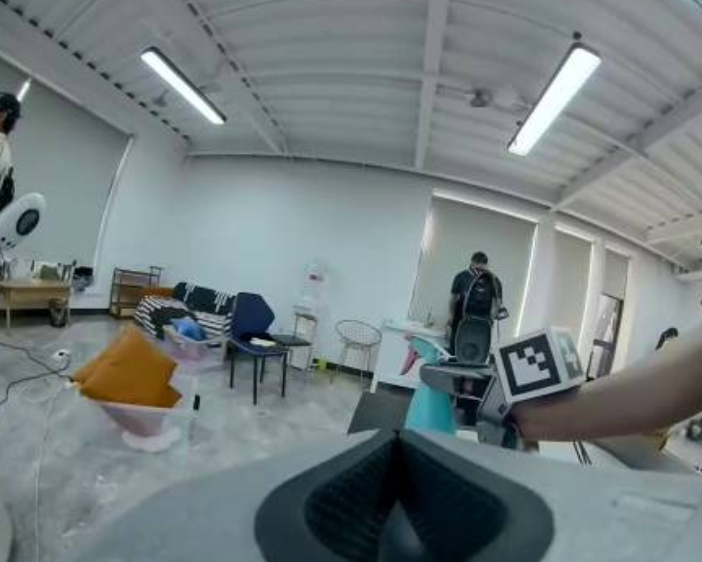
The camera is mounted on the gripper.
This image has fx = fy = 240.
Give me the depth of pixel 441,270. about 3.03 m
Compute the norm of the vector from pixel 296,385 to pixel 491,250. about 2.91 m
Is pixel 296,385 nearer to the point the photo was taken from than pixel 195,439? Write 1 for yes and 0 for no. 0
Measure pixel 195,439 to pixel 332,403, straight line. about 1.23 m
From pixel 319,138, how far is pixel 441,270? about 2.41 m
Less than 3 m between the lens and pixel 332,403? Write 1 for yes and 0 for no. 1
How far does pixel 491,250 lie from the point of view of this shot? about 2.95 m
